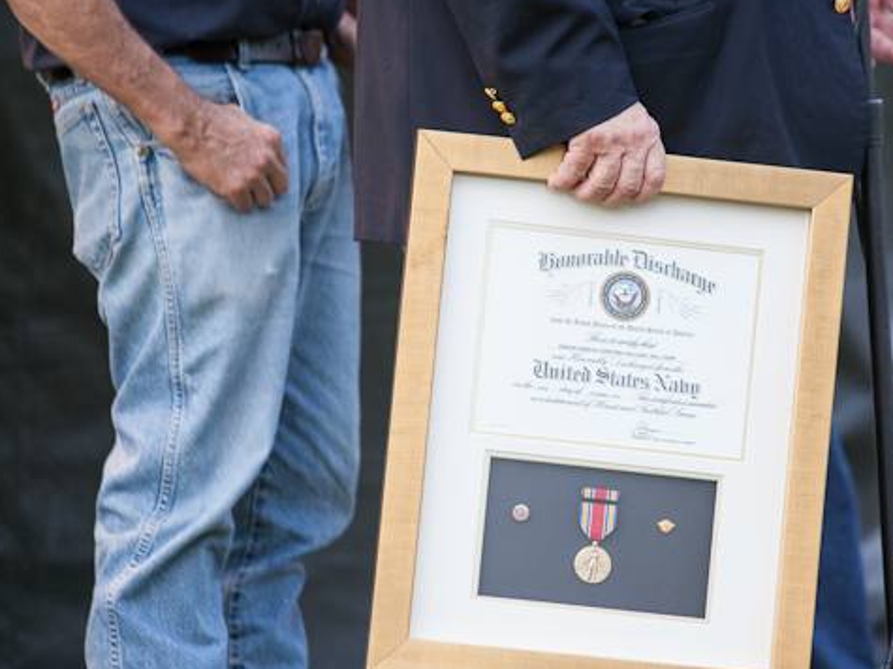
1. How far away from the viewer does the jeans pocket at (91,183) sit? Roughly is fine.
The depth is 185 centimetres.
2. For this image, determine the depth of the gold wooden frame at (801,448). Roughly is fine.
Maybe 153 centimetres.
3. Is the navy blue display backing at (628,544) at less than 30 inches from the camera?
No.
